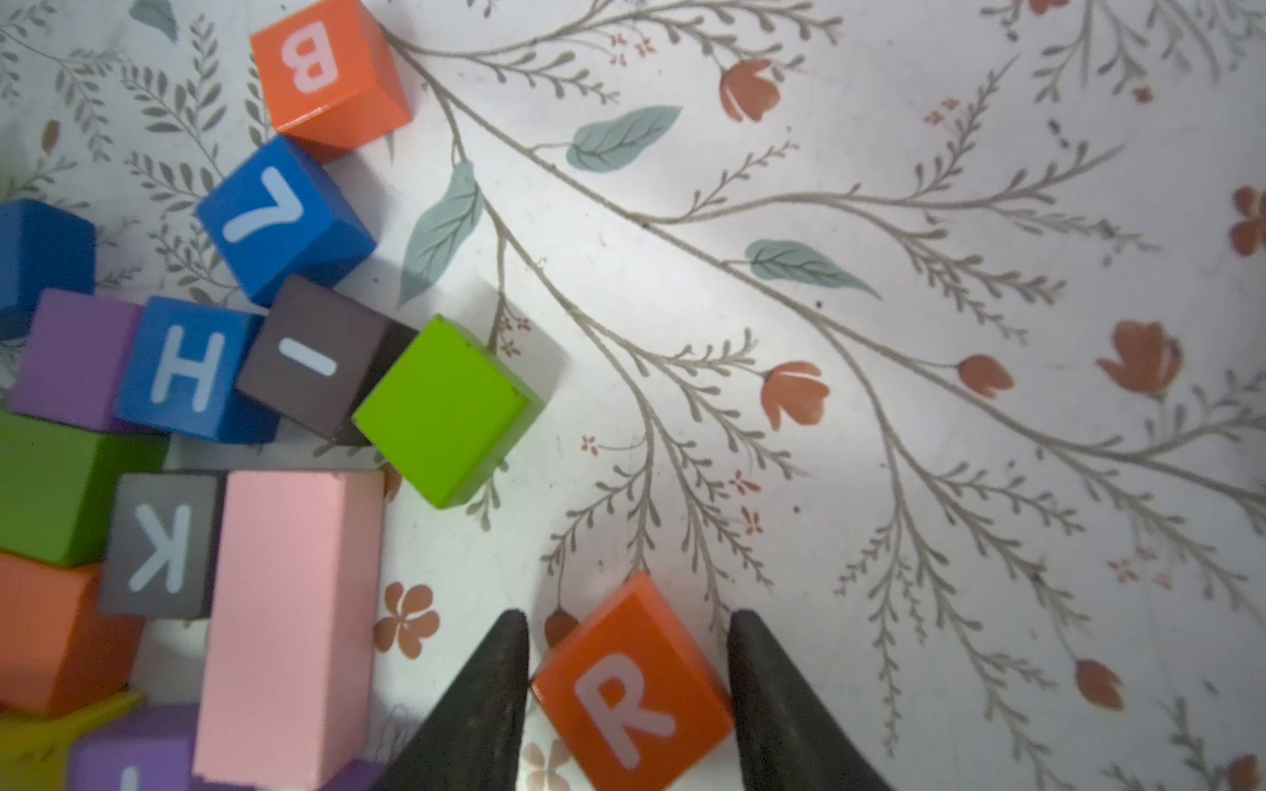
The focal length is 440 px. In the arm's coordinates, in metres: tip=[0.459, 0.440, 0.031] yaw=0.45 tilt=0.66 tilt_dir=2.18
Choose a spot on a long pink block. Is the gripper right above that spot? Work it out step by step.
Long pink block: at (283, 715)
Where the gripper would land: (629, 642)
Offset right in the picture ≈ -0.072 m
Offset up in the picture ≈ -0.014 m
Picture right, in the arm's axes = (cos(yaw), sin(yaw)) = (cos(0.45), sin(0.45)) = (0.900, 0.435)
Picture up, in the arm's axes = (-sin(yaw), cos(yaw)) = (-0.435, 0.900)
Move = offset right × picture right + offset up × picture up = -0.072 × (0.900, 0.435) + (-0.014) × (-0.435, 0.900) = (-0.059, -0.044) m
Goal = tip + move = (0.459, 0.440) + (-0.059, -0.044) = (0.400, 0.396) m
Length of the move = √((-0.059)² + (-0.044)²) = 0.074 m
Lined up (within 0.02 m)? 0.074 ≥ 0.02, so no
